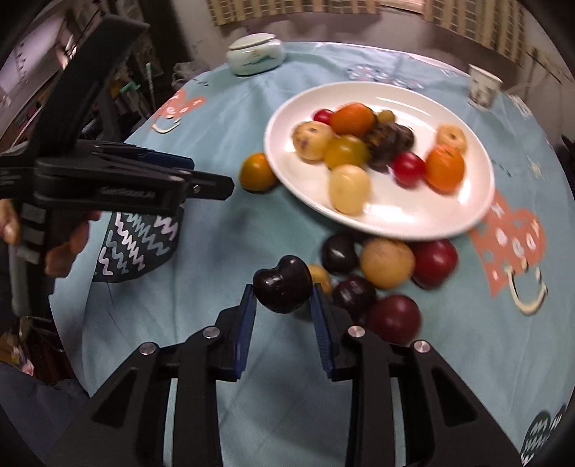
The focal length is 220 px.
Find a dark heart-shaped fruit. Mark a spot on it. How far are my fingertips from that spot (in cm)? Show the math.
Where the fingertips would meet: at (286, 295), depth ≈ 12.9 cm
Dark heart-shaped fruit: at (282, 287), depth ≈ 10.8 cm
Ahead = object depth − fingertip depth = 10.8 − 12.9 = -2.1 cm
Right of the fingertips ≈ -0.2 cm
Down from the fingertips ≈ -1.0 cm
Straight-line distance = √(ahead² + right² + down²) = √((-2.1)² + (-0.2)² + (-1.0)²) = 2.3 cm
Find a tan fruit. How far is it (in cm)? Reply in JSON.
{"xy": [388, 261], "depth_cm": 13.2}
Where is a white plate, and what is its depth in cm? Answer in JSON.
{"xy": [420, 213], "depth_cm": 17.0}
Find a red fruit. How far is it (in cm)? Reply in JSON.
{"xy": [394, 318], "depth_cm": 11.6}
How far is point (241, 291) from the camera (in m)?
0.175
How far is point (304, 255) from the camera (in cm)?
18.2
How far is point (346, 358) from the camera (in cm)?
6.8
